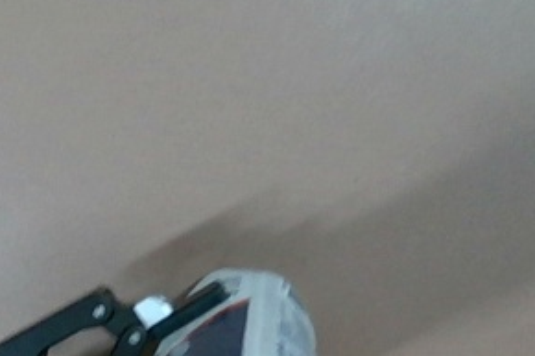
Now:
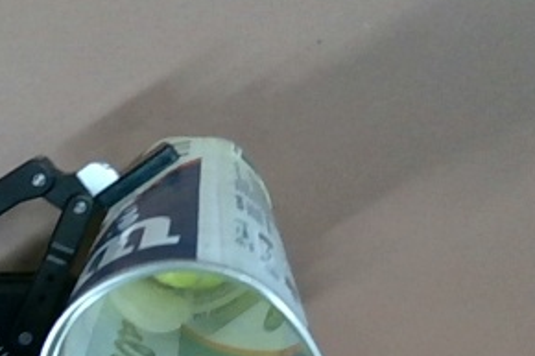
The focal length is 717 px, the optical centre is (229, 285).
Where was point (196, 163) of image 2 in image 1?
[244, 304]
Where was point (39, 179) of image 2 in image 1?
[100, 311]
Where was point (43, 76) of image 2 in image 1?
[107, 203]
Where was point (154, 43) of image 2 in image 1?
[211, 180]
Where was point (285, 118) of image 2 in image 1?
[328, 254]
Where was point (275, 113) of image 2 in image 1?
[320, 248]
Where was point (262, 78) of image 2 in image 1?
[309, 216]
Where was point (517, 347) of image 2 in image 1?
out of view
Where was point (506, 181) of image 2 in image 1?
out of view
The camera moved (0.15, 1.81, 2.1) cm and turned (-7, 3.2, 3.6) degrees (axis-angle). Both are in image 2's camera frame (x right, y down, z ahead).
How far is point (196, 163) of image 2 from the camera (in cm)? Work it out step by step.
Match in image 1: (244, 304)
Lens distortion: small
Corrected for the turn = (244, 304) rotated by (7, -3.2, -3.6) degrees = (202, 216)
Parallax in y = 216 - 163 = 53 px
Pixels from centre = 216 - 285 = -69 px
Depth = (focal length * move down - pixels from centre * move ahead) / parallax = (717 * 1.81 - (-69) * 2.1) / 53 = (1297.77 - (-144.9)) / 53 = 1442.67 / 53 = 27.2 cm
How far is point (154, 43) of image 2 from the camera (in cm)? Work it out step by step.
Match in image 1: (211, 180)
Lens distortion: small
Corrected for the turn = (211, 180) rotated by (7, -3.2, -3.6) degrees = (160, 91)
Parallax in y = 91 - 43 = 48 px
Pixels from centre = 91 - 285 = -194 px
Depth = (focal length * move down - pixels from centre * move ahead) / parallax = (717 * 1.81 - (-194) * 2.1) / 48 = (1297.77 - (-407.4)) / 48 = 1705.17 / 48 = 35.5 cm
